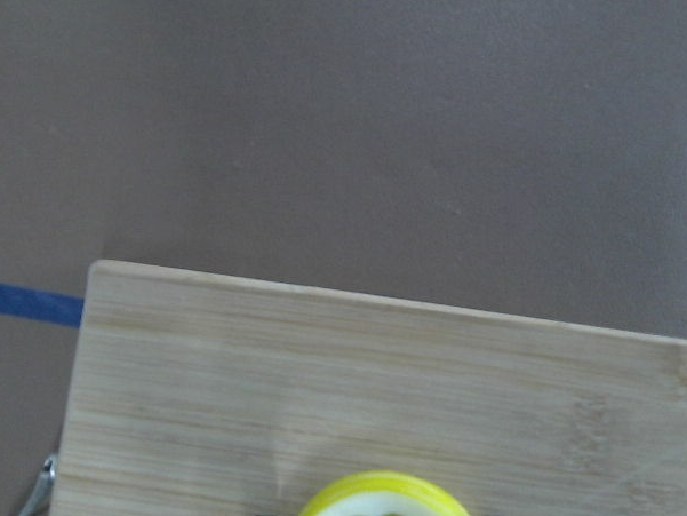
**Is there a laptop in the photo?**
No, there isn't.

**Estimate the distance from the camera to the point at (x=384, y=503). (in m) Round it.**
Around 0.14 m

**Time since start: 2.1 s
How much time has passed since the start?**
2.1 s

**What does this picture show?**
A light wooden board lies on a plain grey-brown surface, with a round yellow-rimmed object with a white inside, a blue strip and a bit of shiny metal partly in view.

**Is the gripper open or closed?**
The gripper's fingers can't be clearly seen, so it's not possible to tell.

